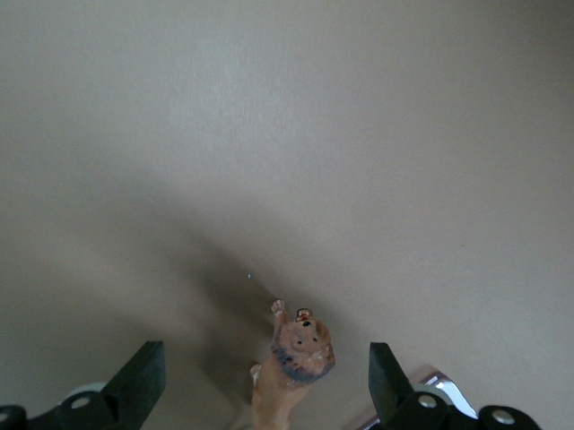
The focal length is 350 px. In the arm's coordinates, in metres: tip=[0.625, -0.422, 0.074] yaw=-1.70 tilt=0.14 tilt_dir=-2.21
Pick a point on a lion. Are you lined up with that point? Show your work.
Lion: at (265, 381)
Spot straight below the gripper: (260, 292)
Gap right in the image ≈ 0.000 m
Gap up in the image ≈ -0.045 m
Image right, in the arm's axes = (cos(yaw), sin(yaw)) = (cos(-1.70), sin(-1.70)) = (-0.129, -0.992)
Image up, in the arm's axes = (-sin(yaw), cos(yaw)) = (0.992, -0.129)
Move = gap right × image right + gap up × image up = 0.000 × (-0.129, -0.992) + (-0.045) × (0.992, -0.129) = (-0.045, 0.006) m
New position = tip + move = (0.625, -0.422) + (-0.045, 0.006) = (0.580, -0.416) m
Length of the move = √((-0.045)² + 0.006²) = 0.045 m
Lined up (within 0.02 m)? 0.045 ≥ 0.02, so no
